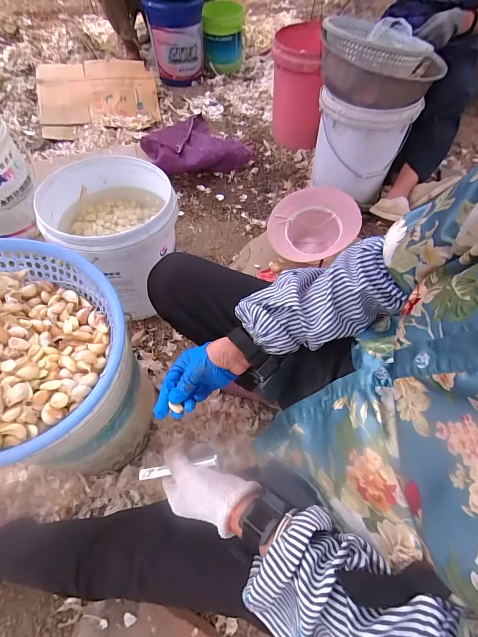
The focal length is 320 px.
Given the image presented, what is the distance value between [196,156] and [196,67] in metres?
0.929

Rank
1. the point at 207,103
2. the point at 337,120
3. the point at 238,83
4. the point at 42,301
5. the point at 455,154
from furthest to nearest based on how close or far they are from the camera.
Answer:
the point at 238,83 → the point at 207,103 → the point at 455,154 → the point at 337,120 → the point at 42,301

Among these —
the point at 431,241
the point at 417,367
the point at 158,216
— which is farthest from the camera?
the point at 158,216

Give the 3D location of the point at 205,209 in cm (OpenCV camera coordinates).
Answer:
(-12.9, -42.3, 124.7)

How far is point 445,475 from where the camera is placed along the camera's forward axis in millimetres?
208

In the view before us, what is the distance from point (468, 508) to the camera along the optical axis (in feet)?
0.626

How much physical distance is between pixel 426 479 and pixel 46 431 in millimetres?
444

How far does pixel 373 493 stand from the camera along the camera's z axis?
11.76 inches

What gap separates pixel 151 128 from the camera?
1565 mm

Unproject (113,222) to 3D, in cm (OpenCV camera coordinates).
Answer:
(-32.8, -25.1, 84.0)

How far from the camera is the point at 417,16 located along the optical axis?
4.154 feet

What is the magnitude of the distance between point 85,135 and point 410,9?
1457 mm

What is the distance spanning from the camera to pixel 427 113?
3.658 ft

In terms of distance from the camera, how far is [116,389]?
1.719ft

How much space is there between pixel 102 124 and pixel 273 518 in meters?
1.729

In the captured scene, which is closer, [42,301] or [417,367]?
[417,367]

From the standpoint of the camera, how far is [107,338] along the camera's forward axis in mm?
527

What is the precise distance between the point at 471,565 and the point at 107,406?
18.80 inches

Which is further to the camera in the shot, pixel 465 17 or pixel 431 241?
pixel 465 17

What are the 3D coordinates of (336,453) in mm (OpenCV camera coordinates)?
(103, 144, 341)

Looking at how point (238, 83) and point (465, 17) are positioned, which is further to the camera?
point (238, 83)

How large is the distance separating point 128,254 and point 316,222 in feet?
2.104

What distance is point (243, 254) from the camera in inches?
43.53
